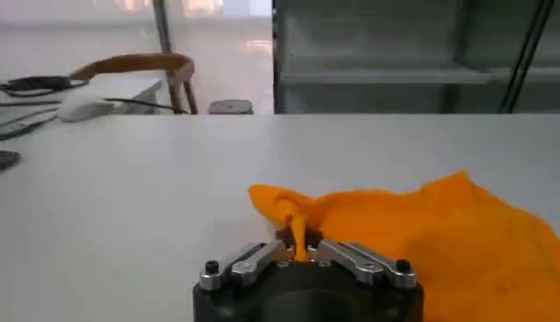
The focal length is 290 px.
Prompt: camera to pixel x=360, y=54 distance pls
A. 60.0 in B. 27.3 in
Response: A

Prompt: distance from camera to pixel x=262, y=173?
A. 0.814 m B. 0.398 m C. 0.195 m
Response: B

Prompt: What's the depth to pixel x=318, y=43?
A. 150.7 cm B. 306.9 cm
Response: A

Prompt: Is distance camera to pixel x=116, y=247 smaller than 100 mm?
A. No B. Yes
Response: A

